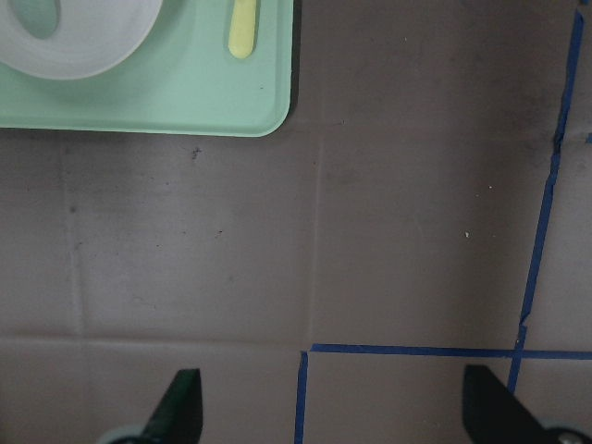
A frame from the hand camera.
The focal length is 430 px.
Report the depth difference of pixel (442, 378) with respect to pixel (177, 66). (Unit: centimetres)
9.0 cm
